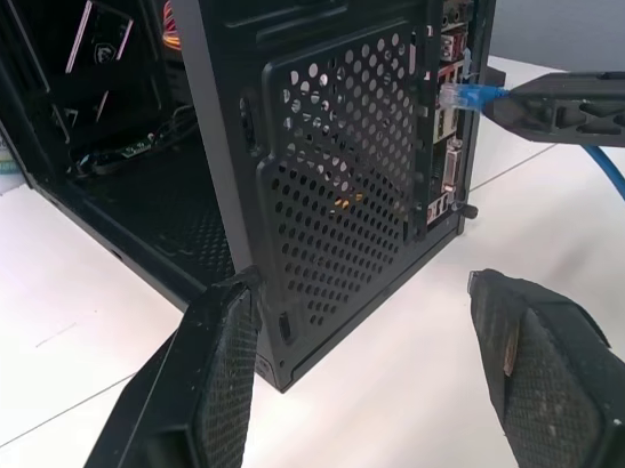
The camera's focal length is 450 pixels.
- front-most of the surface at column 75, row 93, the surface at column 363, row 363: the surface at column 363, row 363
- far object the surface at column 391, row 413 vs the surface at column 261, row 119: the surface at column 391, row 413
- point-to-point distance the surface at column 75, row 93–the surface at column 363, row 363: 37.0 cm
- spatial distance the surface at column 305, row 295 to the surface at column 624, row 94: 15.8 cm
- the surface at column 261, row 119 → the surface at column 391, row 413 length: 15.6 cm
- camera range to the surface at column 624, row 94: 17.2 cm
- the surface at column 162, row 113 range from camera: 49.2 cm
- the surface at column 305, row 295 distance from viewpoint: 21.7 cm
